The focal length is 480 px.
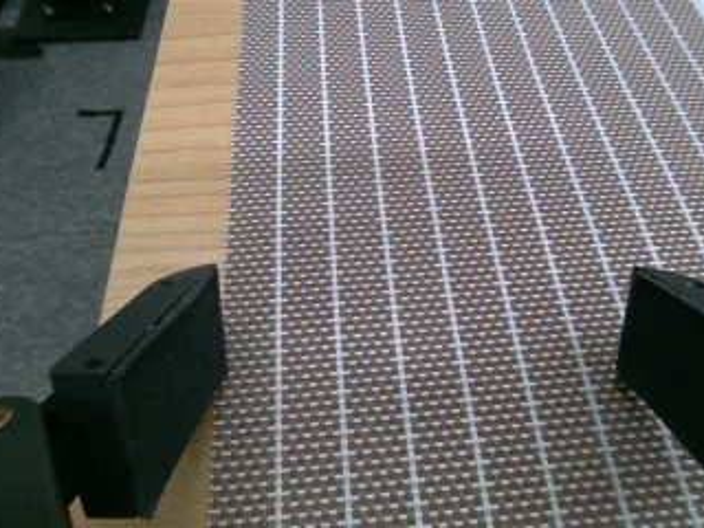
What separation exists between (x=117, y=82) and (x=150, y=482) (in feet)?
3.89

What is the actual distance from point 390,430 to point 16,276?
0.94m

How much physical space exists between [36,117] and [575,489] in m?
1.21

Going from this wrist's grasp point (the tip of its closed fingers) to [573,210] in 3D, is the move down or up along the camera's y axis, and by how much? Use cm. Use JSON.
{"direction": "up", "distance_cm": 2.1}

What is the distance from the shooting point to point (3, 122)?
40.05 inches

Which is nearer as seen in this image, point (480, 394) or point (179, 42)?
point (480, 394)

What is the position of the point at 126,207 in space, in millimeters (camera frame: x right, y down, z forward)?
(-55, -14, 121)

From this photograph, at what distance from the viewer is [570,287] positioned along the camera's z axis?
10.6 centimetres

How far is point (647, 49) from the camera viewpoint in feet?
0.47

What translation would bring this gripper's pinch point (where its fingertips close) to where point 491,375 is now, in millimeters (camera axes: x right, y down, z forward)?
(12, 15, -15)

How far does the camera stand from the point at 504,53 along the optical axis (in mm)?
144

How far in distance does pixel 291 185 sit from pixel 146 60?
3.786ft

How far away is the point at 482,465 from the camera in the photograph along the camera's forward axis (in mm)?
89

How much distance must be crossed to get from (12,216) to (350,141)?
0.99m

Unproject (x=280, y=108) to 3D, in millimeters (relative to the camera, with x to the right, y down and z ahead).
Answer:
(-20, -43, 135)

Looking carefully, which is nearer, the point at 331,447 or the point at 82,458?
the point at 82,458

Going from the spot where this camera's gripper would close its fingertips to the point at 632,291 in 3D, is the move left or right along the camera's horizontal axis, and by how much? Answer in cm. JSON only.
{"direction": "right", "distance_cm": 3.4}

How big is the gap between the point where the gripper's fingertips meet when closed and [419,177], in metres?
0.03

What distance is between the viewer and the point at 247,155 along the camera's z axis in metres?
0.13

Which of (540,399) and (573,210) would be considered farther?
(573,210)

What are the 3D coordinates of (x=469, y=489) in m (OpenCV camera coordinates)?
(0.022, 0.042, 0.087)

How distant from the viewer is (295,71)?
0.14 m

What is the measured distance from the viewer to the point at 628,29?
0.15 meters

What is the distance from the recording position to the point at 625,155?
0.405 feet

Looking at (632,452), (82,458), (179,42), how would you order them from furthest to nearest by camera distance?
(179,42) > (632,452) > (82,458)

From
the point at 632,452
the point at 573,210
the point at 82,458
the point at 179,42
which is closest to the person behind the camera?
the point at 82,458

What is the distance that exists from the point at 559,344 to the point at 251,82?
109mm
